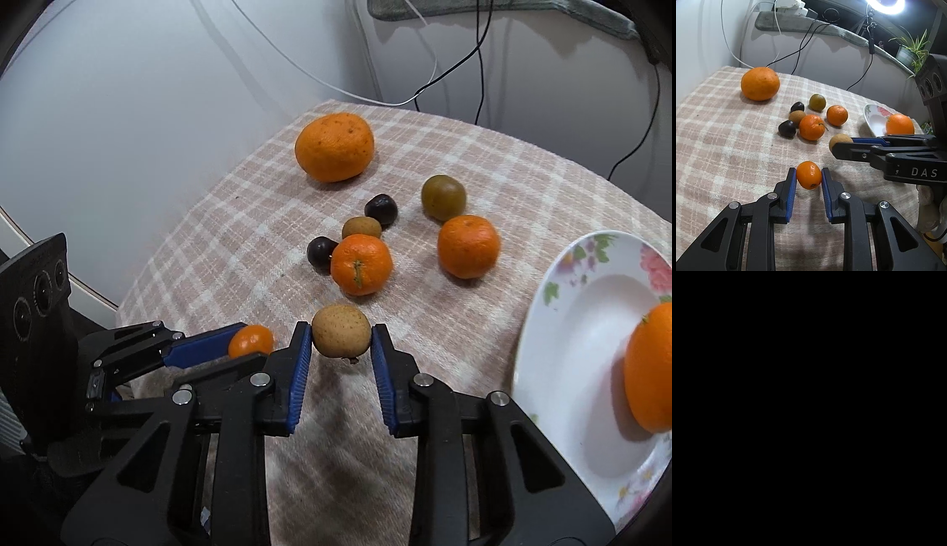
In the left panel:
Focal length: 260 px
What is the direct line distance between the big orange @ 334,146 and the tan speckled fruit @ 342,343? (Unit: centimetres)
16 cm
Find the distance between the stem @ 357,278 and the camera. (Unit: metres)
0.14 m
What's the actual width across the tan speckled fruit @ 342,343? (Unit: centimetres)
3 cm
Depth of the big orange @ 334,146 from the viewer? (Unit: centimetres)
20 cm
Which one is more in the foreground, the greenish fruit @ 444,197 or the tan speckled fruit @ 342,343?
the tan speckled fruit
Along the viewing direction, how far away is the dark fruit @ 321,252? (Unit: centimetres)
17 cm
